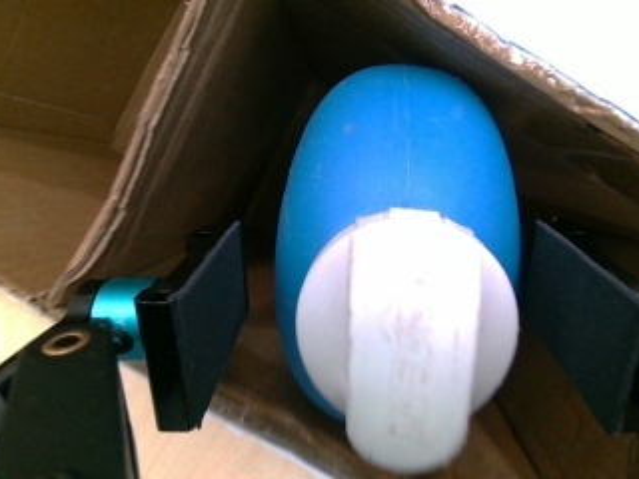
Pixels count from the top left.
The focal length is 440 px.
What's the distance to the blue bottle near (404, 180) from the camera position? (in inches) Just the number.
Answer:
2.7
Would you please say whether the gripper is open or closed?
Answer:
The gripper is open.
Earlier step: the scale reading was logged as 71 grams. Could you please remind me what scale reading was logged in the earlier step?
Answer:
The logged scale reading was 71 grams.
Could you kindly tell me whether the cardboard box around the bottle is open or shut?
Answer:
It is open.
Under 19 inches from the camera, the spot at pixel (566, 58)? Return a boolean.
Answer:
true
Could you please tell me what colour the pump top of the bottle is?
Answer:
The pump top is white.
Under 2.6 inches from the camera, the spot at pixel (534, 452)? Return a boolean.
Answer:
false
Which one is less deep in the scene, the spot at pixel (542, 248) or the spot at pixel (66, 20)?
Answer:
spot at pixel (542, 248)
